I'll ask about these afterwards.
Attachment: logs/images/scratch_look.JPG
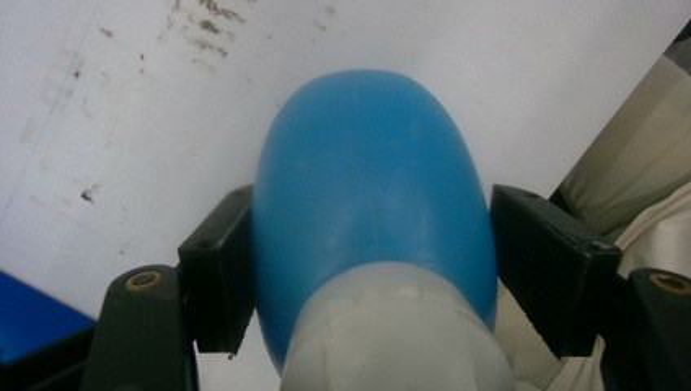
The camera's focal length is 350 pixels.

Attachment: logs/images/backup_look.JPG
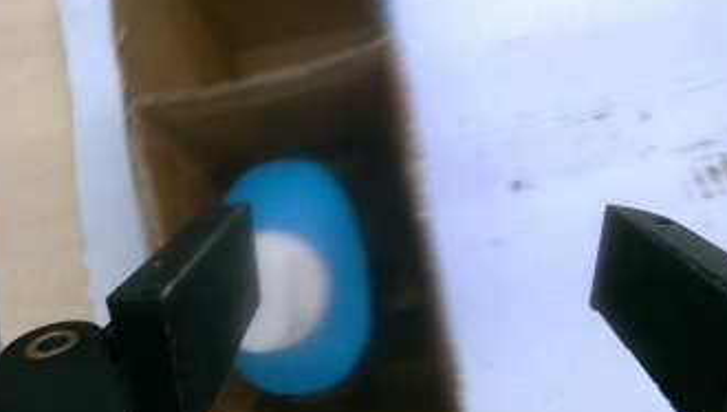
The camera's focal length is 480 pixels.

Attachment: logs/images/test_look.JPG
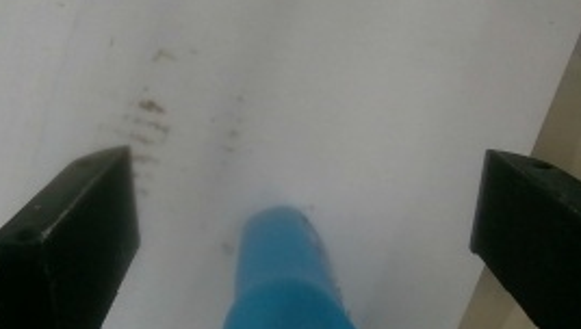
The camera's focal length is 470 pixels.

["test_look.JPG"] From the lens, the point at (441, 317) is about 318 millimetres away.
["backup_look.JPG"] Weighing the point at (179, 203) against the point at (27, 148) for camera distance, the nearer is the point at (179, 203).
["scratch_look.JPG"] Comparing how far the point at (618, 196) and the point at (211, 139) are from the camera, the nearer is the point at (211, 139).
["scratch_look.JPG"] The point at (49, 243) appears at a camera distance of 234 millimetres.
